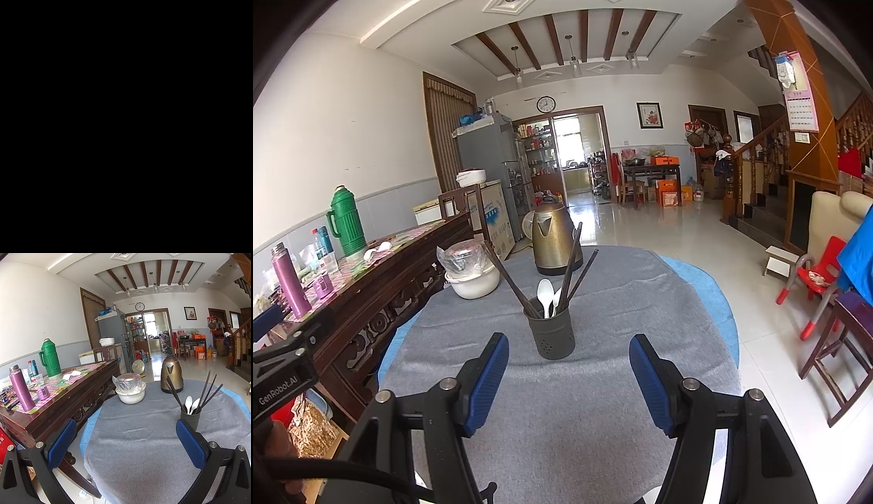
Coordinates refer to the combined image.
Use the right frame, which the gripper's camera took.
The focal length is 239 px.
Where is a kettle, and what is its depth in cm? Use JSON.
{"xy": [553, 242], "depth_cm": 68.2}
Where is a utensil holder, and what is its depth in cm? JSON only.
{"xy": [552, 336], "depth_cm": 39.0}
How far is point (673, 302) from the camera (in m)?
0.501
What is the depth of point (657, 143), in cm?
381.0
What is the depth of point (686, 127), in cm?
358.9
